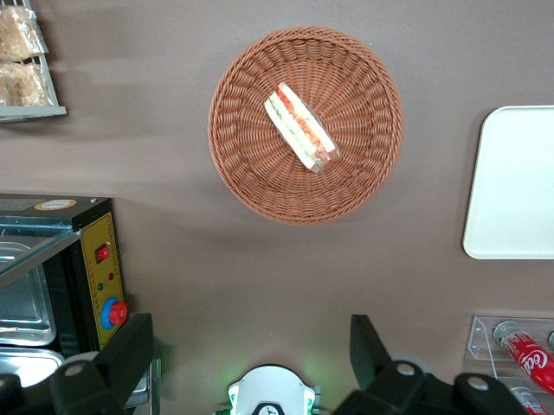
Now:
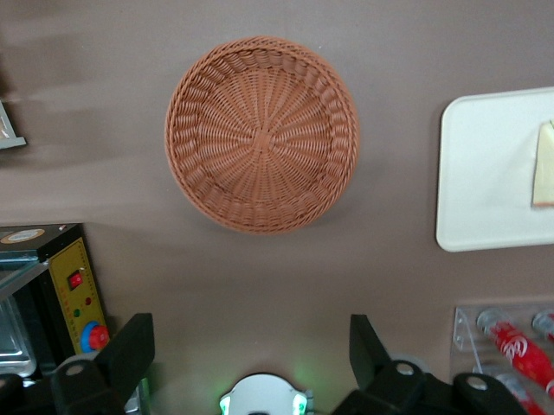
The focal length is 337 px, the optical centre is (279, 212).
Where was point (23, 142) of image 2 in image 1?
[64, 111]
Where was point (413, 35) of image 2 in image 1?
[464, 40]
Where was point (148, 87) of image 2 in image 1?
[195, 68]
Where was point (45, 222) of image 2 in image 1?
[76, 194]
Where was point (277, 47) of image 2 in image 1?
[331, 38]
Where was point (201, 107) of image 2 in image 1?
[246, 93]
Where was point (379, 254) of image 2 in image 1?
[404, 256]
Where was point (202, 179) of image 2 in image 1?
[239, 164]
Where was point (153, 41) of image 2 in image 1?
[205, 23]
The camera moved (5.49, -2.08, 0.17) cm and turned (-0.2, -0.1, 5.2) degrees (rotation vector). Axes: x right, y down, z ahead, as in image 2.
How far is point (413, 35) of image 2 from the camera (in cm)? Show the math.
Same point in image 1: (464, 40)
Lens distortion: small
With the camera's turn undone = (464, 40) rotated by (0.2, 0.1, -5.2) degrees = (449, 22)
Shift in x = 449 - 413 = 36 px
Pixels from centre = 449 - 279 = 170 px
Depth = (focal length * move right - pixels from centre * move ahead) / shift = (337 * 5.49 - 170 * 0.17) / 36 = (1850.13 - 28.9) / 36 = 1821.23 / 36 = 50.6 cm
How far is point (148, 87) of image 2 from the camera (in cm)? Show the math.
Same point in image 1: (195, 68)
Lens distortion: small
With the camera's turn undone = (195, 68) rotated by (0.2, 0.1, -5.2) degrees = (183, 75)
Shift in x = 183 - 148 = 35 px
Pixels from centre = 183 - 279 = -96 px
Depth = (focal length * move right - pixels from centre * move ahead) / shift = (337 * 5.49 - (-96) * 0.17) / 35 = (1850.13 - (-16.32)) / 35 = 1866.45 / 35 = 53.3 cm
